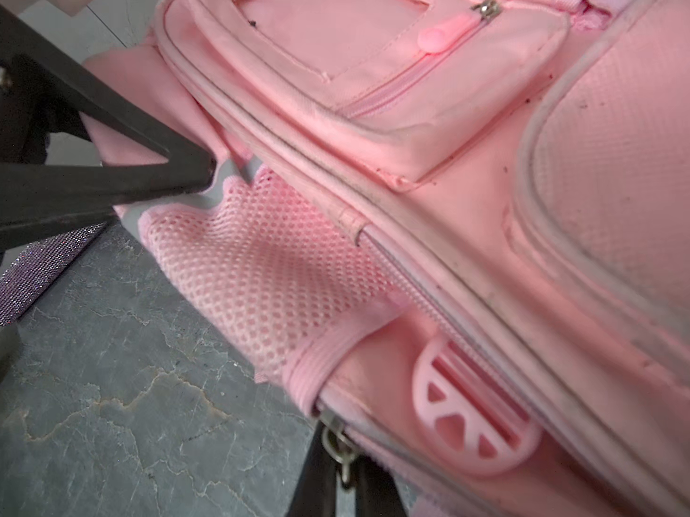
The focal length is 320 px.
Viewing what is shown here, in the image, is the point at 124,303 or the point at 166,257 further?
the point at 124,303

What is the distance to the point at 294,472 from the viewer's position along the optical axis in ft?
0.588

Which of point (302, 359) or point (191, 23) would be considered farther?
point (191, 23)

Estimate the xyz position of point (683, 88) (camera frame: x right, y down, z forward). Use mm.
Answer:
(111, -52, 100)

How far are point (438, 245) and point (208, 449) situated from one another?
7.91 inches

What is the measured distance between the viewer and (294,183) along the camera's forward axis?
0.108 meters

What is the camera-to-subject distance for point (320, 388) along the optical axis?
3.00 inches

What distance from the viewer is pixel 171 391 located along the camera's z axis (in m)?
0.237

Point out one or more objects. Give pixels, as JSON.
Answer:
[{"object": "mesh pocket", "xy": [257, 271]}]

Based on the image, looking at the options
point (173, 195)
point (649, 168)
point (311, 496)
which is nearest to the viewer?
point (311, 496)

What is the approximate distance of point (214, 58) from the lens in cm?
14.0

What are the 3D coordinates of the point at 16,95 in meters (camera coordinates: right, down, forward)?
(-0.102, -0.047, 0.100)

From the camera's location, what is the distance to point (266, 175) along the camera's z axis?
0.404 ft

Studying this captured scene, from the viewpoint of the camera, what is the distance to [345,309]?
8.8cm

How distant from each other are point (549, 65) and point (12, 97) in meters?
0.188

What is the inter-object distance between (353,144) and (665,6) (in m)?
0.133

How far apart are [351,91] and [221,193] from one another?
2.53 inches

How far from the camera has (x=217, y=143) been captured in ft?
0.429
